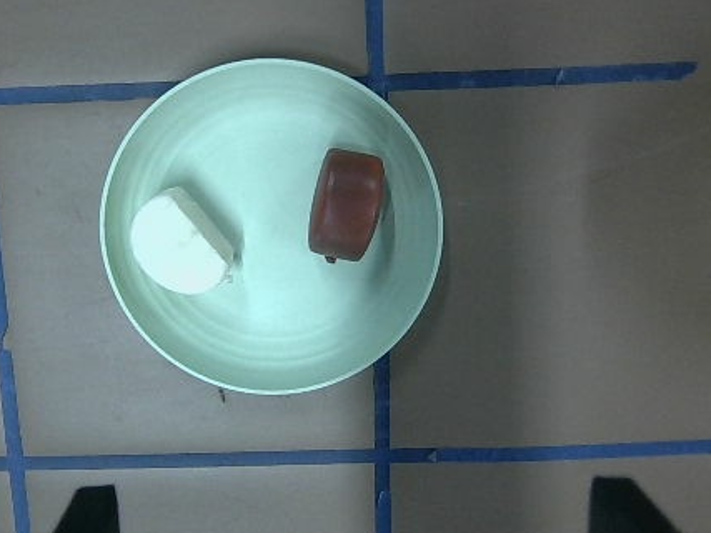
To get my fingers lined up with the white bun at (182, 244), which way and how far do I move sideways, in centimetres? My estimate is 7.5 centimetres left.
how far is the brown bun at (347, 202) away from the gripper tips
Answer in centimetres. Something like 27.7 centimetres.
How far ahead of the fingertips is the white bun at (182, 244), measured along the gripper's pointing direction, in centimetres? About 27.8 centimetres, forward only.
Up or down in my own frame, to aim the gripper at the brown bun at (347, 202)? It's up.
